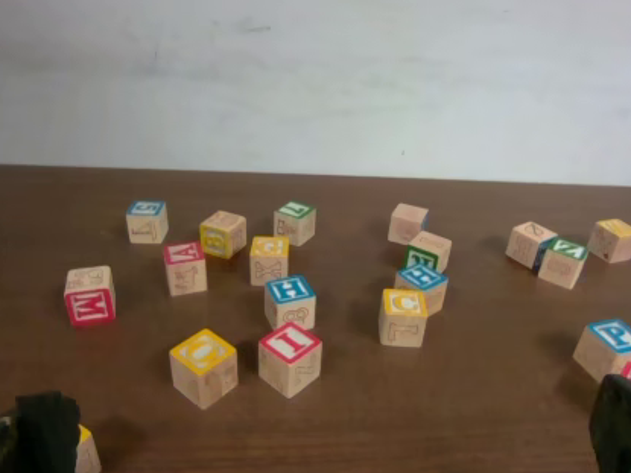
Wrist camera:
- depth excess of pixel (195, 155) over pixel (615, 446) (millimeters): 540
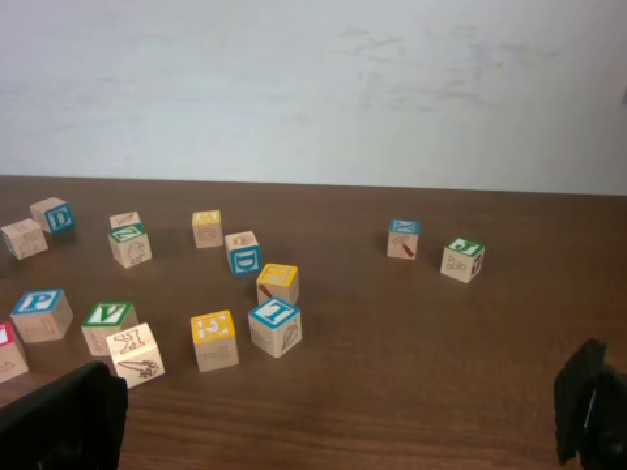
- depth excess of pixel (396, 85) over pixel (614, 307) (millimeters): 178
